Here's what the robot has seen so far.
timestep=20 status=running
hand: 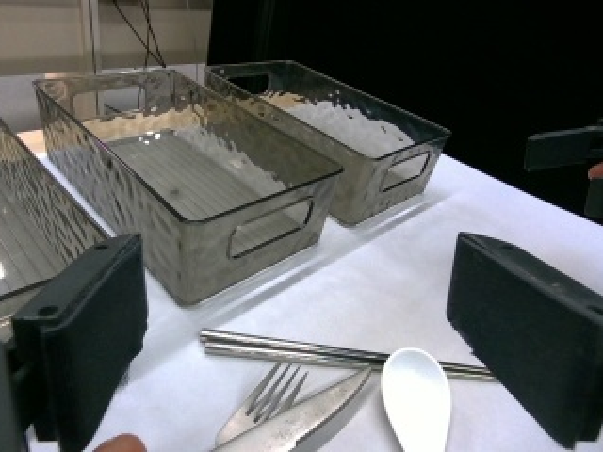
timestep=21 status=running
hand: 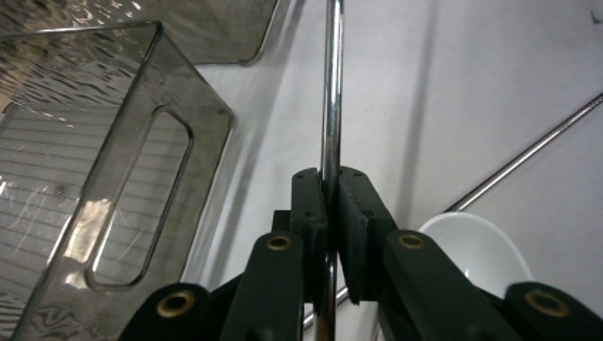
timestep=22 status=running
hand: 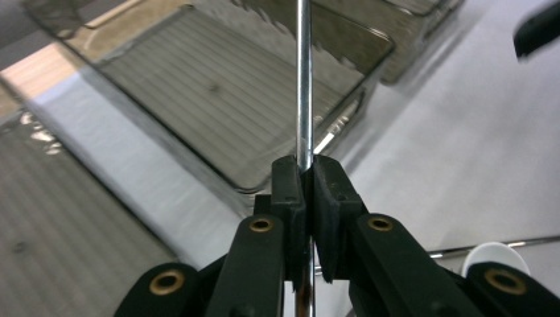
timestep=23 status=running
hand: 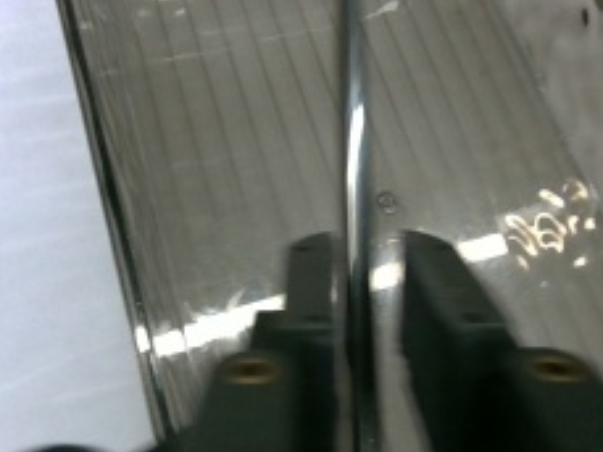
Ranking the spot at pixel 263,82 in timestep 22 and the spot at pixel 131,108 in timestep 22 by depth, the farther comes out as the spot at pixel 263,82 in timestep 22.
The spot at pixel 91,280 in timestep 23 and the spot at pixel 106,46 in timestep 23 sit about 9 centimeters from each other.
